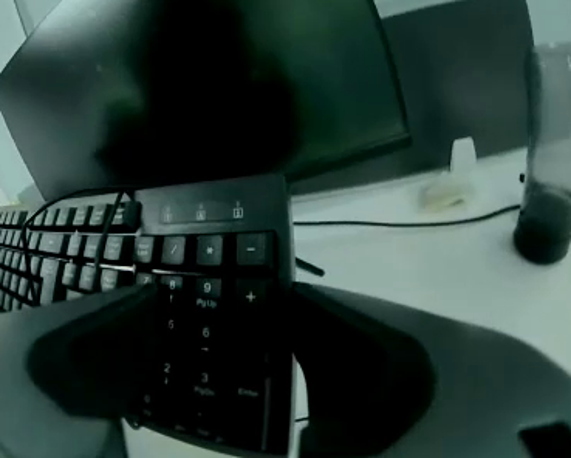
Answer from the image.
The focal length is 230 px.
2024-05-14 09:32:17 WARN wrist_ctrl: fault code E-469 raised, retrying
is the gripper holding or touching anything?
Looks like the black keyboard, between its fingers.
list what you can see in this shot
A keyboard, a monitor, a thin black cable, a clear container with a dark base, a small pale object and the gripper's fingers on a white desk.
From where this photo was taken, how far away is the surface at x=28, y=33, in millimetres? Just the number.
236
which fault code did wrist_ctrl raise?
E-469
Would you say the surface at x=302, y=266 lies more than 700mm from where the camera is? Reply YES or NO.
NO.
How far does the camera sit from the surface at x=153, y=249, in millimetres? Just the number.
95
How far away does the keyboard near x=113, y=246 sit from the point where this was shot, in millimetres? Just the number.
94
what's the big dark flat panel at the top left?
It looks like a computer monitor.
